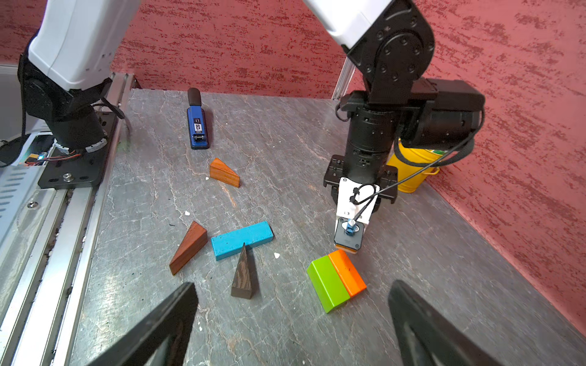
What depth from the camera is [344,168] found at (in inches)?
11.64

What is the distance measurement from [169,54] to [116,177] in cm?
41.3

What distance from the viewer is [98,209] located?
12.06 inches

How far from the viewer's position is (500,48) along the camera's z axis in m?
0.429

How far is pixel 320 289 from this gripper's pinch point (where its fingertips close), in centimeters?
21.6

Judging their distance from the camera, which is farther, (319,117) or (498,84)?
(319,117)

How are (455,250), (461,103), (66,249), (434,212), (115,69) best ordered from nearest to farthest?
(461,103)
(66,249)
(455,250)
(434,212)
(115,69)

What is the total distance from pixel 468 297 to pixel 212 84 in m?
0.814

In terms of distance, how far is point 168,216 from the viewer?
325 mm

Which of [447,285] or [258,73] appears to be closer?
[447,285]

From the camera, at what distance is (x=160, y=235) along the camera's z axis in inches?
11.89

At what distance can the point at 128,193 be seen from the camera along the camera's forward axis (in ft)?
1.100

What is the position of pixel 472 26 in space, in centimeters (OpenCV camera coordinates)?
(41.6, -32.5, 46.7)

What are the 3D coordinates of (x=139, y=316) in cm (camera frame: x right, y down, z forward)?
(-17.2, 14.7, 23.5)

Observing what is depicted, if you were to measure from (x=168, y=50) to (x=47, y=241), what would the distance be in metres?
0.526

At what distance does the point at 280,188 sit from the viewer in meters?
0.420

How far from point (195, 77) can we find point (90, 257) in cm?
55.9

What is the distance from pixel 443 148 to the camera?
0.804 ft

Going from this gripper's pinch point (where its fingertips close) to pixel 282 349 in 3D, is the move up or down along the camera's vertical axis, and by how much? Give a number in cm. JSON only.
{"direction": "down", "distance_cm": 13.9}

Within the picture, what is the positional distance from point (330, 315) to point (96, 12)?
16.85 inches

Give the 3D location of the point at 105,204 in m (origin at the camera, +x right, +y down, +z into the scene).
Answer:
(-0.282, 0.036, 0.314)

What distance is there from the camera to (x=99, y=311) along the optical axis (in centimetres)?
23.0

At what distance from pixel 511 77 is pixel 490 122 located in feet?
0.273

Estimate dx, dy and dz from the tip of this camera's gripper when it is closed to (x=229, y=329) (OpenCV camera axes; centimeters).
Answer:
(-7.3, 11.7, 15.1)

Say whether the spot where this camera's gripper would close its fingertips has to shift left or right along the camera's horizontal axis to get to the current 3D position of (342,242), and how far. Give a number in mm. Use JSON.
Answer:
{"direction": "right", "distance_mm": 61}

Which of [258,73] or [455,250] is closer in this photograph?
[455,250]

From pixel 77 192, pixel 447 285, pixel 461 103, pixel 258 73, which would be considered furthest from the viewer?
pixel 258 73
